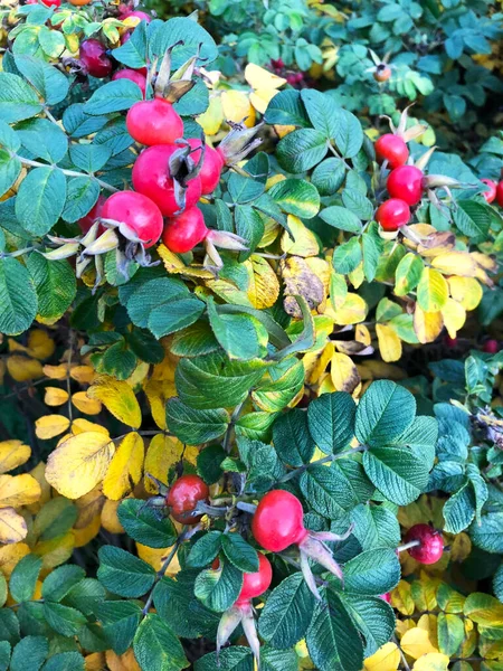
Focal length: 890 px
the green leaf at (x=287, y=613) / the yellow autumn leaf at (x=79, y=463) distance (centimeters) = 15
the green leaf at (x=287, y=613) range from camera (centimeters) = 35
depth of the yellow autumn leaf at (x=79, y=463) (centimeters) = 45
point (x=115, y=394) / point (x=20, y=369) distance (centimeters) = 15
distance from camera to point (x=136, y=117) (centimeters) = 34
